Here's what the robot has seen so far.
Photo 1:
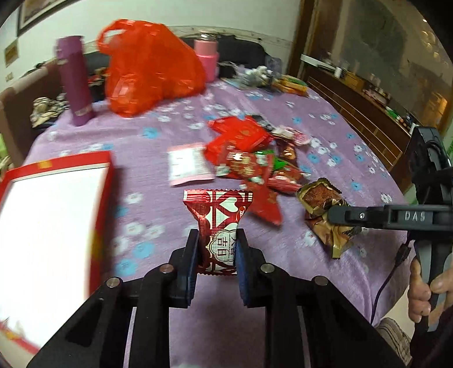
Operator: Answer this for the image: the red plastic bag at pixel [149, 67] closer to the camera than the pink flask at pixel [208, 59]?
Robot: yes
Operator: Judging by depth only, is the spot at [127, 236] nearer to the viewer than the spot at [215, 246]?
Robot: no
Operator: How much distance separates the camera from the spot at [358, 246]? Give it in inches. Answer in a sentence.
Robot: I'd say 7.5 in.
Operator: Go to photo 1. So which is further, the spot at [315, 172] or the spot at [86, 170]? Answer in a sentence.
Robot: The spot at [315, 172] is farther.
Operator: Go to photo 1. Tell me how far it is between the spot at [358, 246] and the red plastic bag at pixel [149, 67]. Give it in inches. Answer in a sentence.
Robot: They're about 19.6 in apart.
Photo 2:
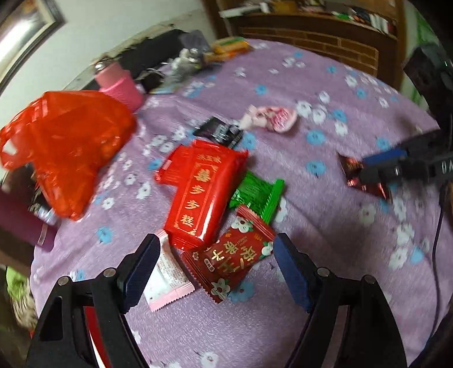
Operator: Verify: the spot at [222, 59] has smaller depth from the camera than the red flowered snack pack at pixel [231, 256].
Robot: no
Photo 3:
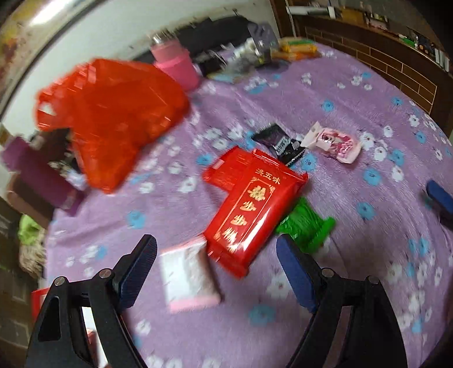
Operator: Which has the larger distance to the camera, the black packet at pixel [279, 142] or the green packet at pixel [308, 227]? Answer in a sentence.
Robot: The black packet is deeper.
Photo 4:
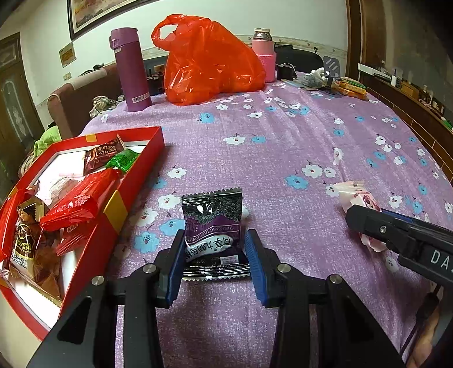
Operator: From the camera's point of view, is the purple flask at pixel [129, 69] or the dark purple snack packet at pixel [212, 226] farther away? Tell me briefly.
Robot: Probably the purple flask.
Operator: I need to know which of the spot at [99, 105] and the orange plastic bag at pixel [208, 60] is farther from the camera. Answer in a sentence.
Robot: That's the spot at [99, 105].
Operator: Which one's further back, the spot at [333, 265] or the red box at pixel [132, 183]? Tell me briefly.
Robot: the red box at pixel [132, 183]
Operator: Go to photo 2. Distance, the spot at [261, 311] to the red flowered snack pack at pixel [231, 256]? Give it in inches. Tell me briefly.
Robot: Straight line: 2.2 in.
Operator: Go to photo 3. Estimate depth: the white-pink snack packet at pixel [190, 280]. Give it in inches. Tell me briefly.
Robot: Around 5.6 in.
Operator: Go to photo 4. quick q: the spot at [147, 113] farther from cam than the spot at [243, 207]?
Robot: yes
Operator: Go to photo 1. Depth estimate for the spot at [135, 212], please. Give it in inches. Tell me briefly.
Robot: Roughly 7.3 in from the viewpoint.
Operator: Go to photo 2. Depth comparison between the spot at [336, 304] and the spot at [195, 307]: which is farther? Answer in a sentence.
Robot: The spot at [195, 307] is further away.
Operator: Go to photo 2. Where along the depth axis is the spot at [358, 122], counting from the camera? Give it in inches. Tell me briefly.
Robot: 7.5 in or so.
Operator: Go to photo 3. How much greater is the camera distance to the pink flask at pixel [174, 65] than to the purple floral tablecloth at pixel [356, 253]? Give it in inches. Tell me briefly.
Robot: Approximately 7.9 in.
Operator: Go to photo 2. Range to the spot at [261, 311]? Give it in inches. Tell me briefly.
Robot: About 4.6 in from the camera.
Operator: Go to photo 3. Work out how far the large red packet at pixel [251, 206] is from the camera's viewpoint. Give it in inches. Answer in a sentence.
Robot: I'd say 6.2 in.
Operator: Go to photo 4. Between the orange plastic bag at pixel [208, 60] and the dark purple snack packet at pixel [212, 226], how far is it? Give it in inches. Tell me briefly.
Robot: Around 14.5 in.
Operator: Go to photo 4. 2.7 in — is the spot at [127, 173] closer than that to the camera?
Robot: no
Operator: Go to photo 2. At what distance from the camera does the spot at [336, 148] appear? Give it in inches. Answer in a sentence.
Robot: Its depth is about 7.1 in.
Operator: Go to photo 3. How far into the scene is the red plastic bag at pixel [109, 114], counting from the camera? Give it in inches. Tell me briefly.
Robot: 9.0 in, roughly.
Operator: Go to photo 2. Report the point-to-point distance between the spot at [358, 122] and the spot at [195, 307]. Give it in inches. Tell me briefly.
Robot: Approximately 11.6 in.
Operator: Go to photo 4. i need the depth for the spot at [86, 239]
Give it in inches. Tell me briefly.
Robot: Estimated at 3.9 in.
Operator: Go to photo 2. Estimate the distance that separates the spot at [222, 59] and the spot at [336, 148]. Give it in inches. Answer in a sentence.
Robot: I get 15.4 in.
